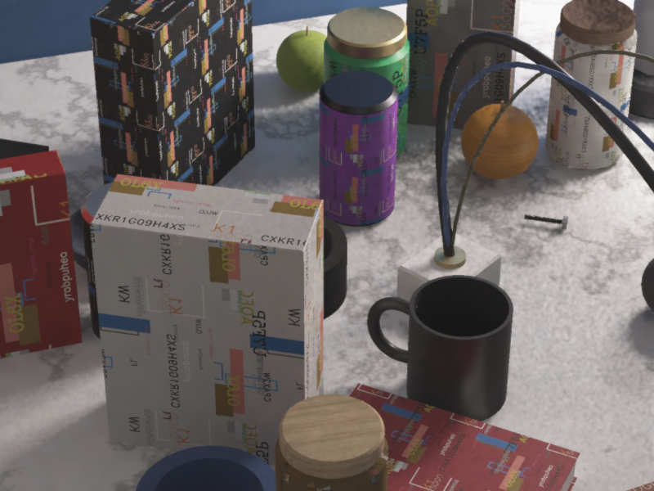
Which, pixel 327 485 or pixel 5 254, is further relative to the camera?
pixel 5 254

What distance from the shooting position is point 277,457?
1.18 metres

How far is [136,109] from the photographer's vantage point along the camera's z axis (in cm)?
151.4

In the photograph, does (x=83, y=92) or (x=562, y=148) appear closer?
(x=562, y=148)

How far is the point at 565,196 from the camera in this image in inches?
63.97

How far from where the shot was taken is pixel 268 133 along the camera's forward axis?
170.5 centimetres

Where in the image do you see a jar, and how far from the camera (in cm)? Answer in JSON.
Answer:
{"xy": [597, 72], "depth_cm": 158.9}

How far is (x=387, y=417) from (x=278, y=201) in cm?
19.3

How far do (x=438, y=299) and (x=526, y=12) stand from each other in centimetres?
57.3

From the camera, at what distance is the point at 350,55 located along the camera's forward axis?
5.229 ft

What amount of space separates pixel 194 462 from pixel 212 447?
0.059 ft

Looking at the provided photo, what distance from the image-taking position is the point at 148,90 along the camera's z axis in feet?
4.91

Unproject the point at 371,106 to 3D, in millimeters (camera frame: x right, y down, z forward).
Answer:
(37, -115, 1516)

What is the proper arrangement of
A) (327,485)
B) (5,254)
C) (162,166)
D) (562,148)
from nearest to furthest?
(327,485), (5,254), (162,166), (562,148)

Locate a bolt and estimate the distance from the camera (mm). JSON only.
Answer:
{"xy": [548, 220], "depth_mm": 1584}

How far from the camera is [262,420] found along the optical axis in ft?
4.34

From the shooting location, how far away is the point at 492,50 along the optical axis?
165.5 cm

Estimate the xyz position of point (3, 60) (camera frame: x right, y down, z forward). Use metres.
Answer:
(-0.318, -0.182, 1.806)

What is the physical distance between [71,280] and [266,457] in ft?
0.70
